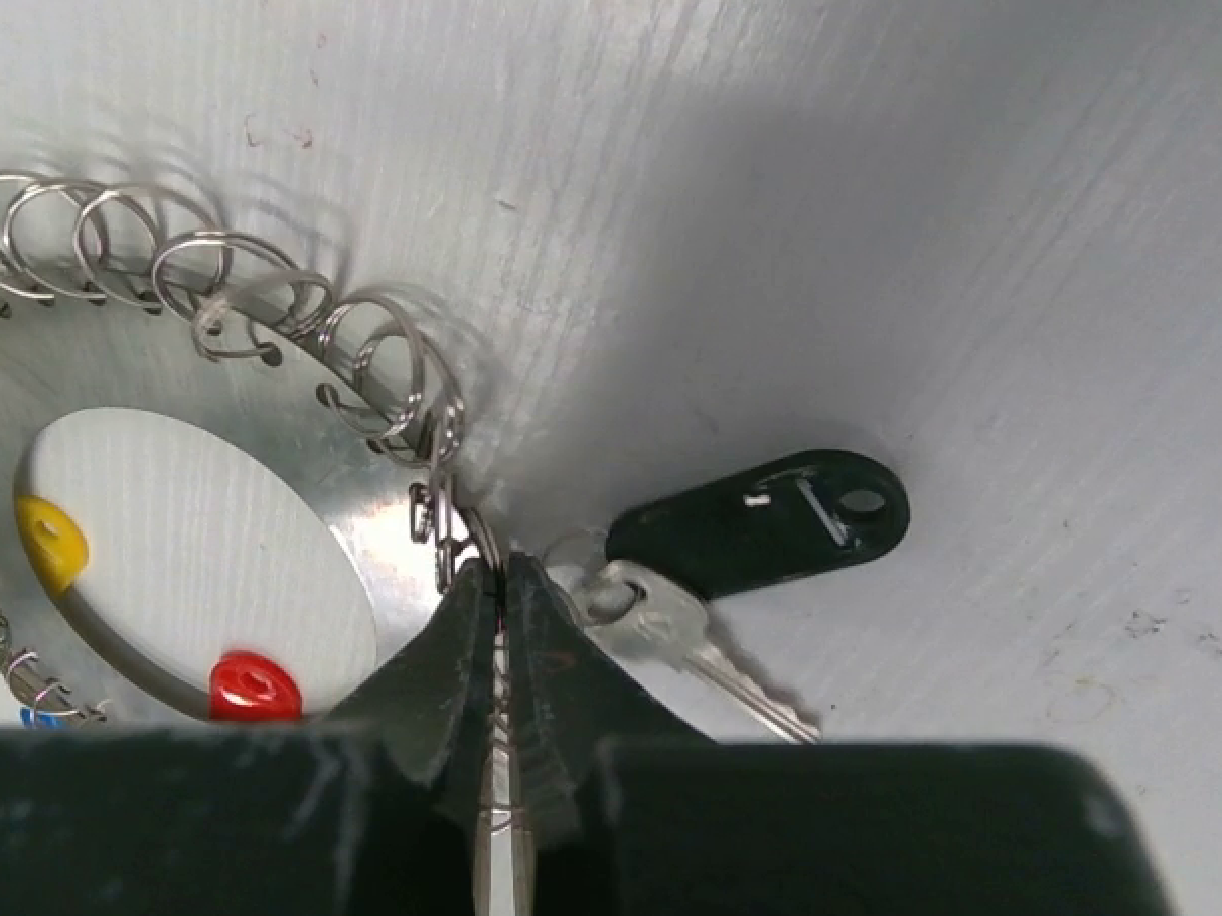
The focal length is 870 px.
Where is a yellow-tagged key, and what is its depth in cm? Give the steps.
Position in the image: (55, 544)
Edge pixels: (30, 495), (73, 580)
Size in the image = √((73 − 30)² + (580 − 495)²) = 95 px
Real size ≈ 2.2 cm
Distance = focal length × real size / size in the image = 870 × 2.2 / 95 = 20.1 cm
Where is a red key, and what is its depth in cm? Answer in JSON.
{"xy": [256, 695], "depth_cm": 20.3}
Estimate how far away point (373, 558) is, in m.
0.168
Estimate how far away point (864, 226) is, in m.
0.109
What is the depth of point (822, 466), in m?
0.126
